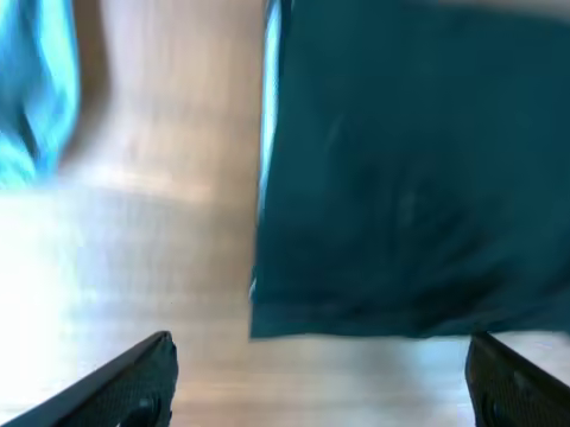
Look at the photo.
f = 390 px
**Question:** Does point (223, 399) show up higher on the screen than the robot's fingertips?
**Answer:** No.

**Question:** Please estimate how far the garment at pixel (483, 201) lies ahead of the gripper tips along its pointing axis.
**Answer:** 8.1 inches.

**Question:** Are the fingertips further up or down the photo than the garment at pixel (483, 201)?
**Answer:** Down.

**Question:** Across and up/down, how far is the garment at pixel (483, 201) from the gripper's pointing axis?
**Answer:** Right by 4.9 inches, down by 2.0 inches.

